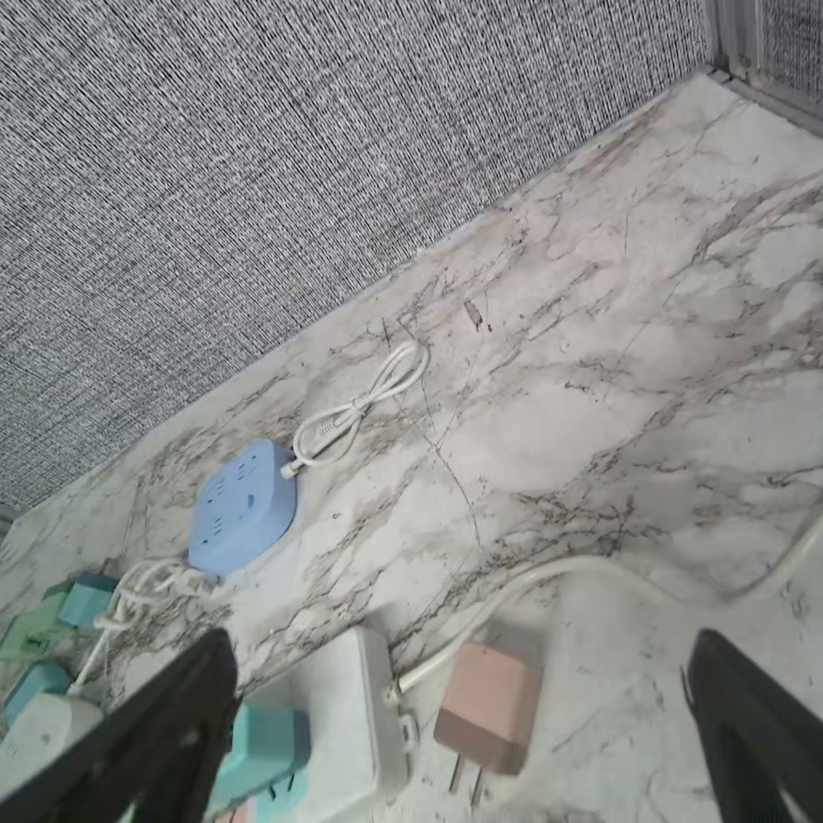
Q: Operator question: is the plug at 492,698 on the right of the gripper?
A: Yes.
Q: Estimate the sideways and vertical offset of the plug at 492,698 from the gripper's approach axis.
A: Right 10 millimetres; down 136 millimetres.
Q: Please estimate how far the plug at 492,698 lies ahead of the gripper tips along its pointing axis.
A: Roughly 79 millimetres.
